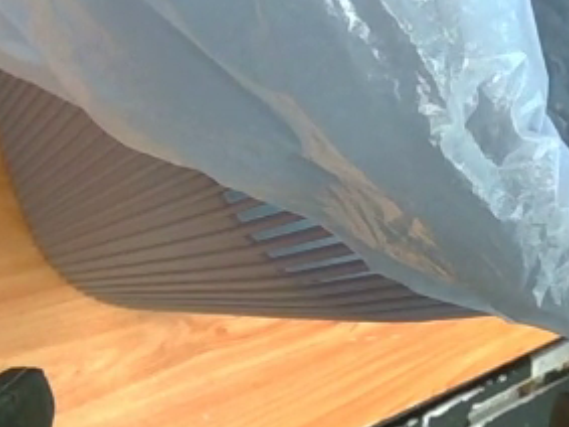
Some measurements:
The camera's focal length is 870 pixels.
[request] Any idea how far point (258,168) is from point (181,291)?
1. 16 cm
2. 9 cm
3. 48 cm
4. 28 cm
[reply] 1
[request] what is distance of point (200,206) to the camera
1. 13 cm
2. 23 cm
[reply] 2
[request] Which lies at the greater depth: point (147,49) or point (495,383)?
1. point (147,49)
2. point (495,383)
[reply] 2
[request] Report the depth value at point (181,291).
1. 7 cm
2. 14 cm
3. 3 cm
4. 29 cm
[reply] 4
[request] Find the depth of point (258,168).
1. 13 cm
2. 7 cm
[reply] 1
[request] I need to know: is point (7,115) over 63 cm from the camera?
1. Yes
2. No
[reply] 2
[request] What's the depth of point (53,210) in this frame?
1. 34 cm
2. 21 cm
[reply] 1
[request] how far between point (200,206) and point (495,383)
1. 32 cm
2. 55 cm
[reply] 1
